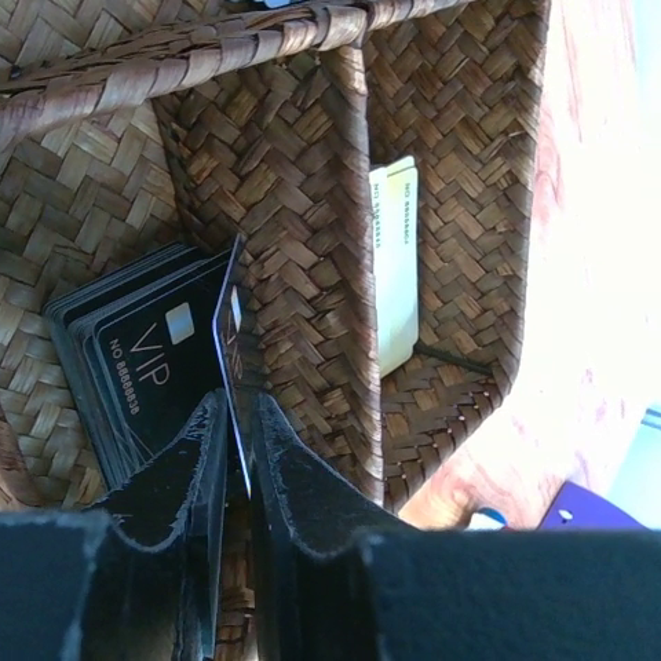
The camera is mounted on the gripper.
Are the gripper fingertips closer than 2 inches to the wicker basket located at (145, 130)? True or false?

false

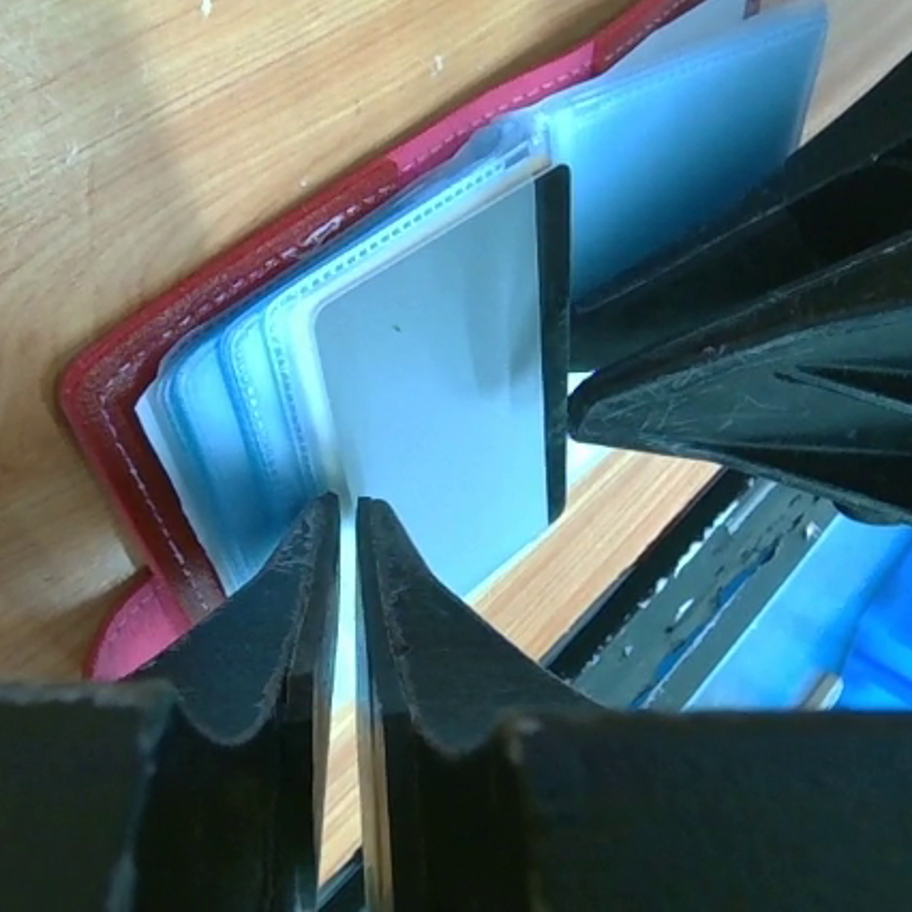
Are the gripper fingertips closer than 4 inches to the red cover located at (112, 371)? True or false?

true

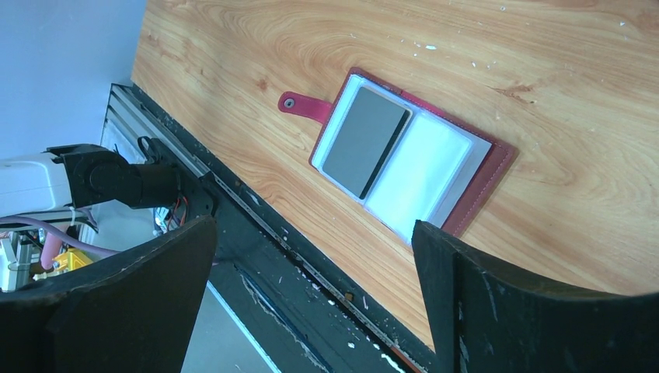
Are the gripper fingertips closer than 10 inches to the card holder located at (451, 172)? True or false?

true

